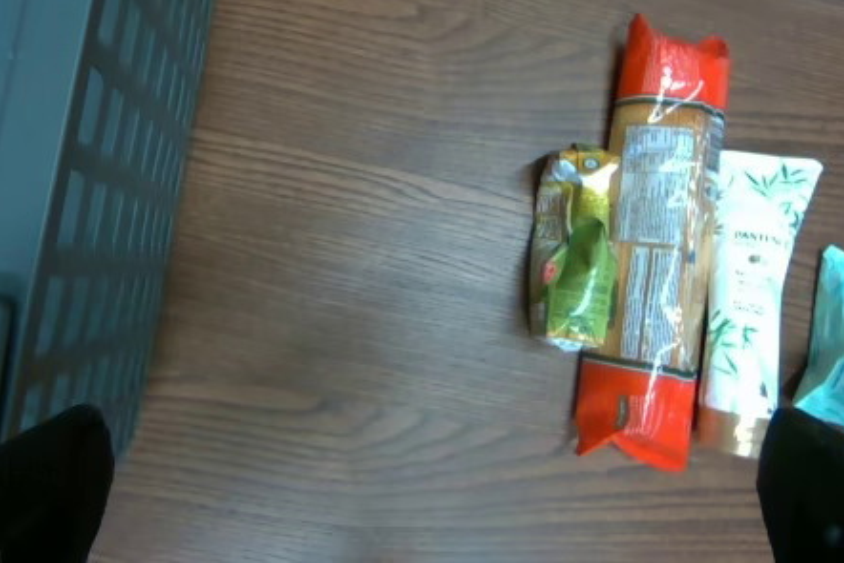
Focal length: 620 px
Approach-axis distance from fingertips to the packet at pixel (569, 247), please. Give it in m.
around 0.279 meters
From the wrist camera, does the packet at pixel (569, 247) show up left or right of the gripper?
right
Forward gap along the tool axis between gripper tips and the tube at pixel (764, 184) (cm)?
around 33.7 centimeters
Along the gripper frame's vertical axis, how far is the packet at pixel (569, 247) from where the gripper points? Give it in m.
down: 0.118 meters
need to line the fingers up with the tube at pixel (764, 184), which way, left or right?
right
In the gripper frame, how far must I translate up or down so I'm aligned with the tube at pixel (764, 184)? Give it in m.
down: 0.098 meters
